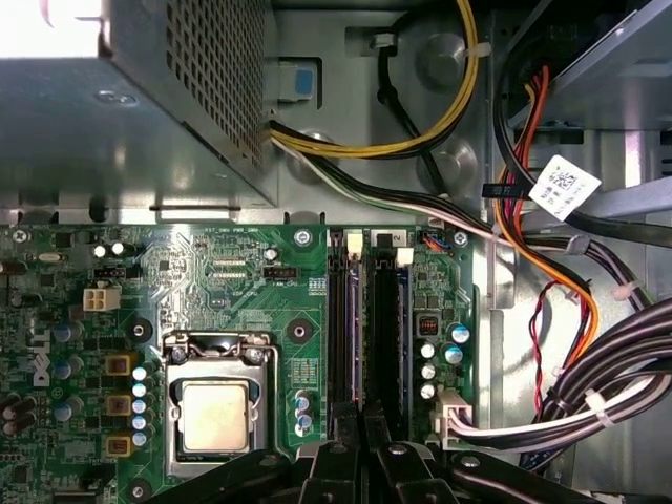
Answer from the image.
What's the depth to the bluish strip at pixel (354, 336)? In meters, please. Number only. 0.180
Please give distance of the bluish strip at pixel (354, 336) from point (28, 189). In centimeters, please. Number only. 13.8
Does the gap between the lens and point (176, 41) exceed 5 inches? no
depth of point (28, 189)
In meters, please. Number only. 0.153
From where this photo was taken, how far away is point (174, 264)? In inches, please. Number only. 7.6
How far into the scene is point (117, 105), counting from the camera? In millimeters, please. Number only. 68
